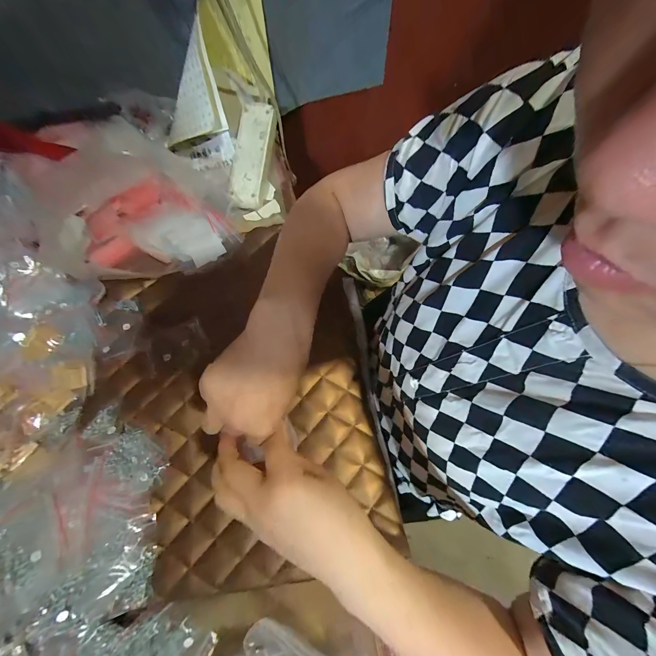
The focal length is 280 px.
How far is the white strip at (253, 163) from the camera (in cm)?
51.1
